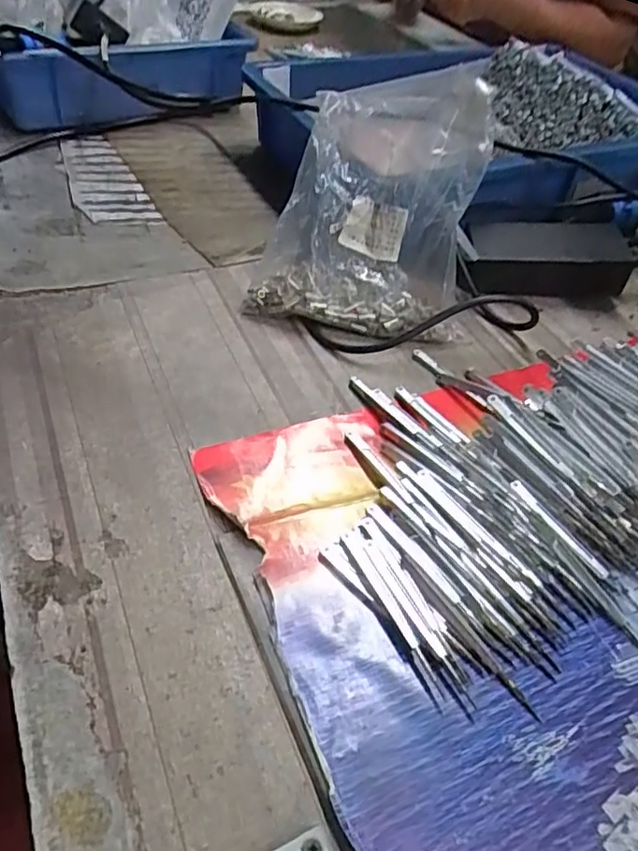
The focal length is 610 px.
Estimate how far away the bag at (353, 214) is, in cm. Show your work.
Opposite edges: (439, 70), (371, 336)
True size ≈ 20.4 cm
Size in pixels = √((439 - 371)² + (336 - 70)²) = 275 px
Distance from the camera = focal length × true size / size in pixels = 610 × 20.4 / 275 = 45.3 cm
